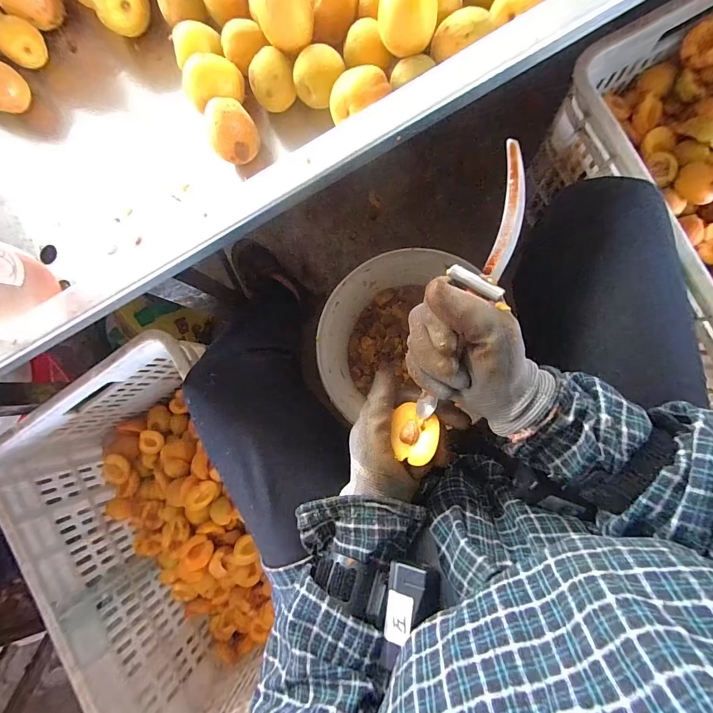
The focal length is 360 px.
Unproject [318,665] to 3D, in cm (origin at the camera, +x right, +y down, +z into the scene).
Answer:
(-2.6, 21.3, 24.6)

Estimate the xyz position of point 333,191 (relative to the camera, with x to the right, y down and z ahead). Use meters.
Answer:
(-0.048, -0.352, 0.757)

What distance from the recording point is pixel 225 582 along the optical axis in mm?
616

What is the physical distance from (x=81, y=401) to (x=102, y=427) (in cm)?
16.7

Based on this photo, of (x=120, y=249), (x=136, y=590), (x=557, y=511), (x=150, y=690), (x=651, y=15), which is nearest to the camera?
(x=557, y=511)

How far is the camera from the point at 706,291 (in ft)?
1.262

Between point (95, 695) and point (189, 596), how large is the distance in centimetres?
16.0

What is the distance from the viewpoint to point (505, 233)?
0.206m

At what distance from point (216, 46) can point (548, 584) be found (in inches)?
18.66

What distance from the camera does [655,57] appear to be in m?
0.470

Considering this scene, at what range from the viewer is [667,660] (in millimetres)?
147

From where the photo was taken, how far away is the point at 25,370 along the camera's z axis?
62.5 cm

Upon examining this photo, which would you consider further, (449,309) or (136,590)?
(136,590)

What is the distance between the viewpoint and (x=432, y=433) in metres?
0.296

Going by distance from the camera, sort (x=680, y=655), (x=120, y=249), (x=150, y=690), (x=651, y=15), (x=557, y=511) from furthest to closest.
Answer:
(x=150, y=690), (x=651, y=15), (x=120, y=249), (x=557, y=511), (x=680, y=655)

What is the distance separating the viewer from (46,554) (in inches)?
20.08

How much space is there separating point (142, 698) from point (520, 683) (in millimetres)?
609

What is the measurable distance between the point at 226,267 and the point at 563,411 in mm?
566

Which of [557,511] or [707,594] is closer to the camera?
[707,594]

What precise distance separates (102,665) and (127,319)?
508 mm

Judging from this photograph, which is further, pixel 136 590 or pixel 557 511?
pixel 136 590

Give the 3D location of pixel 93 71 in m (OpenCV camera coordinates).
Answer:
(-0.278, -0.301, 0.376)

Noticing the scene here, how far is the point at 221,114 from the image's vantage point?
0.904 ft
